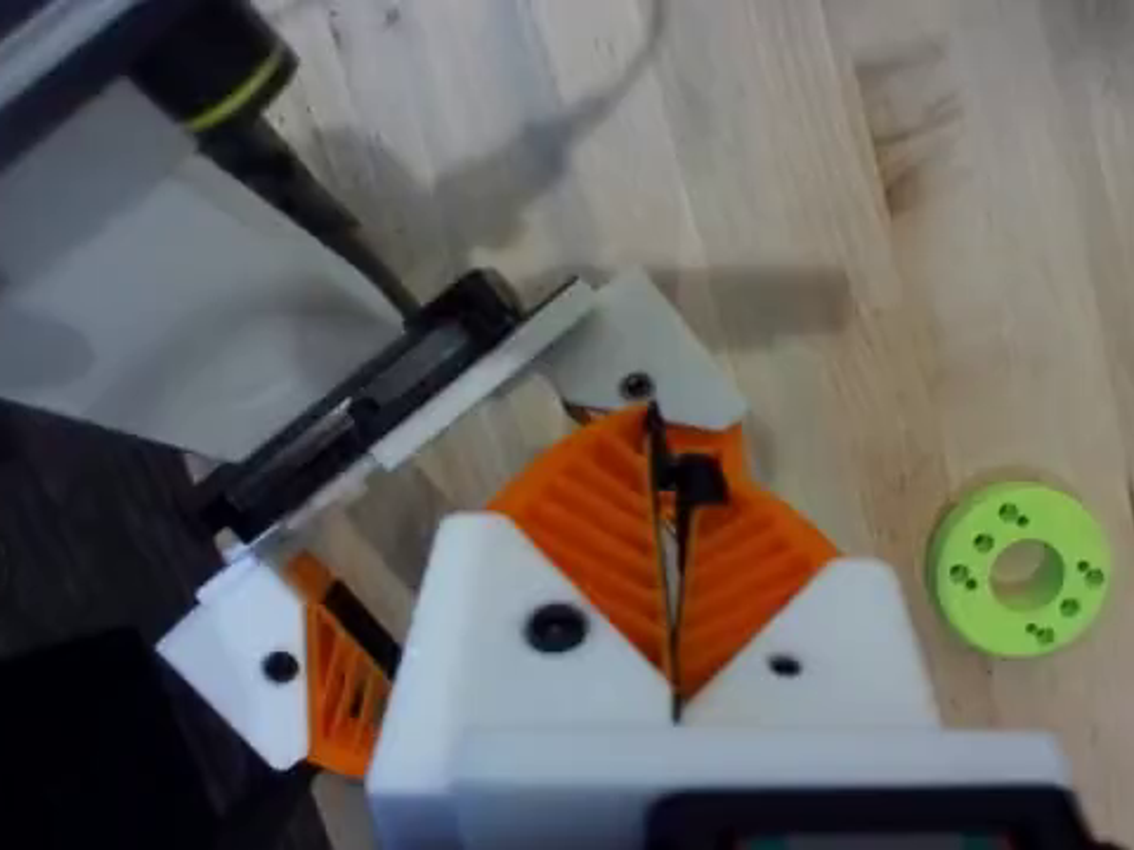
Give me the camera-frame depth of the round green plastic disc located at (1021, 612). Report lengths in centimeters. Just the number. 43
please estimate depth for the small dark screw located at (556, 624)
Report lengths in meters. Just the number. 0.14
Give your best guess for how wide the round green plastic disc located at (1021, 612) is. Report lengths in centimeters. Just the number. 9
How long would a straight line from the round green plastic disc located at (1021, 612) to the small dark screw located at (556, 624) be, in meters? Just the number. 0.35
